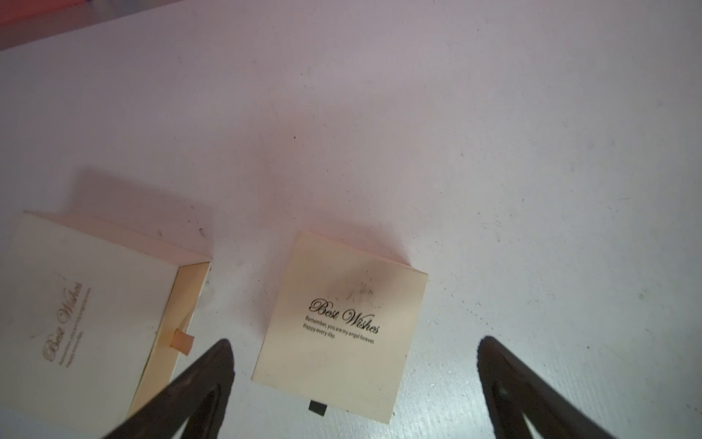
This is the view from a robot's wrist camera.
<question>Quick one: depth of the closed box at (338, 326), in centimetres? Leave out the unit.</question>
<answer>13.5</answer>
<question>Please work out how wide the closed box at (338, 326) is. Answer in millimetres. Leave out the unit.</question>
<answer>78</answer>
